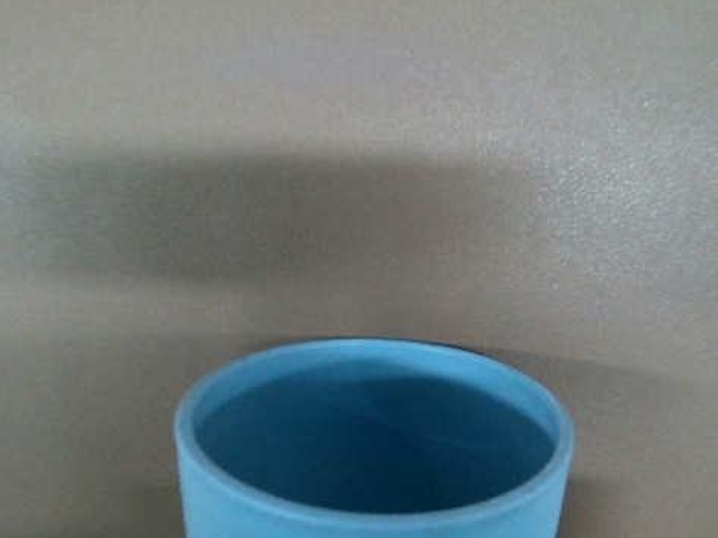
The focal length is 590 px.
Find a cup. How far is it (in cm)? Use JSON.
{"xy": [374, 482], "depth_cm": 15.9}
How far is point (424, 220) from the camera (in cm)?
14.5
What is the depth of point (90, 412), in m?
0.16
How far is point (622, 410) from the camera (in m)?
0.16
